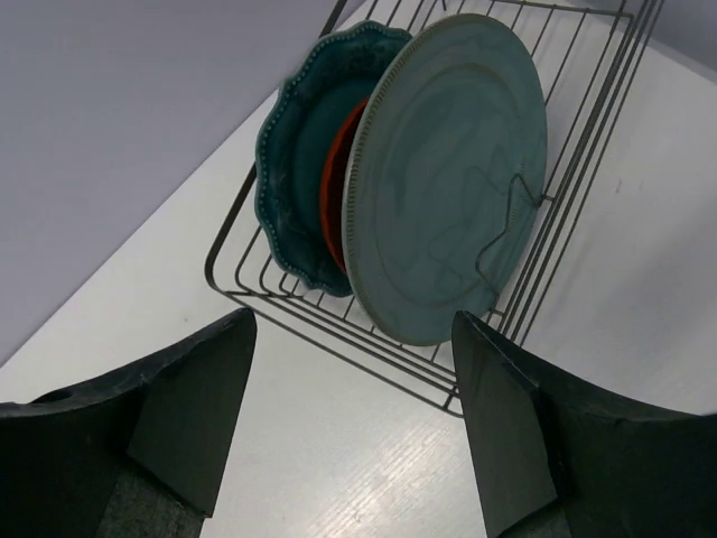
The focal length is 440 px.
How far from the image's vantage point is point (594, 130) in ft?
1.337

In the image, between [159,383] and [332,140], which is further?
[332,140]

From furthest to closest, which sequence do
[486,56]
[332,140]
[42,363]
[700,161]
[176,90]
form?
[42,363], [176,90], [700,161], [332,140], [486,56]

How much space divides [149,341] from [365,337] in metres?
0.258

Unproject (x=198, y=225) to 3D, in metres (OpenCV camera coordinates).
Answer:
(-0.201, -0.047, 0.520)

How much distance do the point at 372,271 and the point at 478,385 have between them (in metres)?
0.152

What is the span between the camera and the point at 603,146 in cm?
40.2

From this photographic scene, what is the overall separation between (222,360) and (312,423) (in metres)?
0.322

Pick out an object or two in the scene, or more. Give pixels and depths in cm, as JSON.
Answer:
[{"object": "pale grey-green plate", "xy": [448, 179], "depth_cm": 29.5}, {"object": "dish rack", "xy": [336, 325], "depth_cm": 43.2}]

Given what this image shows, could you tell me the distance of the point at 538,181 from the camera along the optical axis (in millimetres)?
372

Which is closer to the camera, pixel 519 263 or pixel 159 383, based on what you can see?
pixel 159 383

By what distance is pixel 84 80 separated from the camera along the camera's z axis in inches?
15.34

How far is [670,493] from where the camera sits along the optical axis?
0.151 ft

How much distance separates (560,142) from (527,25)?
0.144 metres

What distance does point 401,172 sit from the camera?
0.264 metres

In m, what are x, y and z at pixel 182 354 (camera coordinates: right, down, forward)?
(-0.043, 0.020, 0.100)

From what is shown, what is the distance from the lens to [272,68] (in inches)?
19.91

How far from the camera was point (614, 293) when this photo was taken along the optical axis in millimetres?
367
